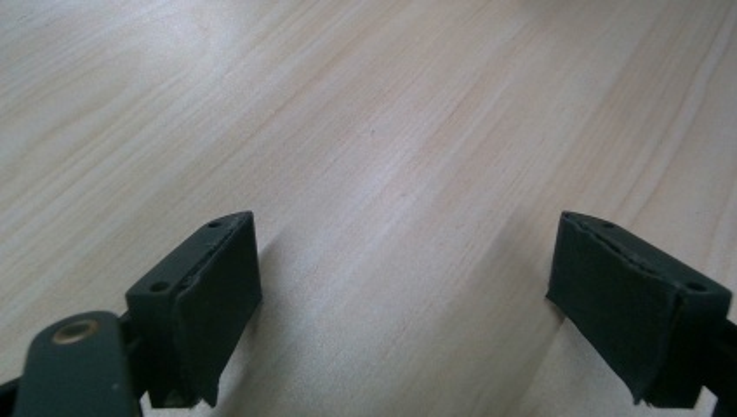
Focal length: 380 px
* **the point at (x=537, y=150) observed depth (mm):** 124
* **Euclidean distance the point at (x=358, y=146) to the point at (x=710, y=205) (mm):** 110
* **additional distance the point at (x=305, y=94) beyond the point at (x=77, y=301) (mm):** 30
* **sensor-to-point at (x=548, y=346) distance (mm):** 98
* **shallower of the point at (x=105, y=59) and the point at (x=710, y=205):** point at (x=710, y=205)
